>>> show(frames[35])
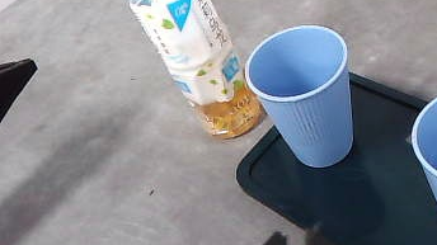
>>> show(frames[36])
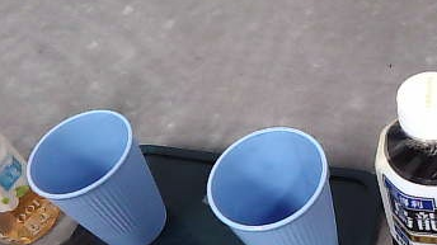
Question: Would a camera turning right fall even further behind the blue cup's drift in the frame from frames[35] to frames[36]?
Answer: yes

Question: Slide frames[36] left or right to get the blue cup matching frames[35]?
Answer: right

